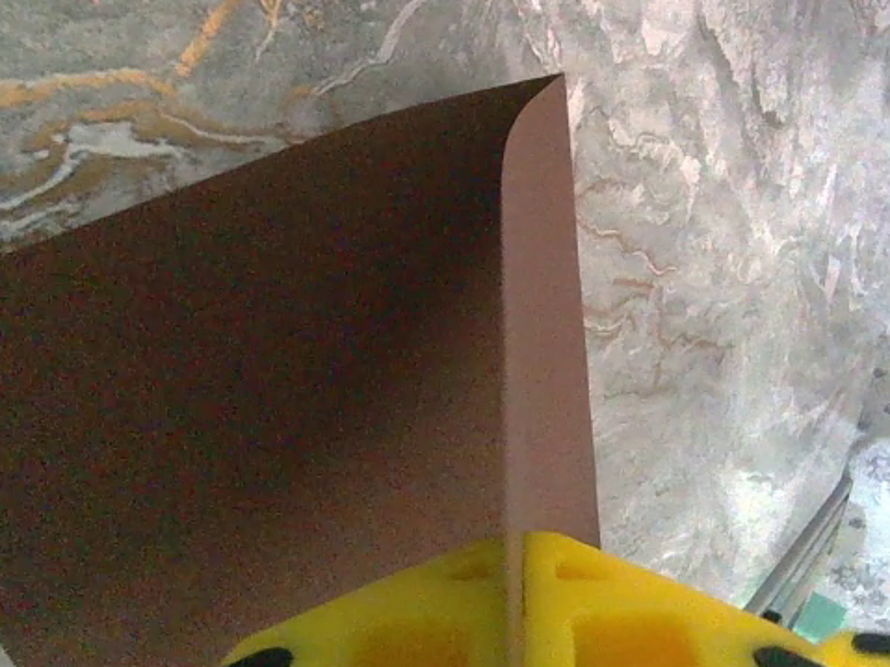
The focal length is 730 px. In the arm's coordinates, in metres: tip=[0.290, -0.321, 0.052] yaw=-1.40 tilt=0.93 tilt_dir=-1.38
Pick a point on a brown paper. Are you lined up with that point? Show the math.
Brown paper: at (225, 404)
Where the gripper would land, going straight down: (334, 473)
Gap right in the image ≈ -0.015 m
Gap up in the image ≈ 0.020 m
Image right, in the arm's axes = (cos(yaw), sin(yaw)) = (cos(-1.40), sin(-1.40)) = (0.170, -0.985)
Image up, in the arm's axes = (-sin(yaw), cos(yaw)) = (0.985, 0.170)
Move = gap right × image right + gap up × image up = -0.015 × (0.170, -0.985) + 0.020 × (0.985, 0.170) = (0.017, 0.018) m
New position = tip + move = (0.290, -0.321) + (0.017, 0.018) = (0.307, -0.303) m
Distance to move = √(0.017² + 0.018²) = 0.025 m
Lined up (within 0.02 m)? 0.025 ≥ 0.02, so no
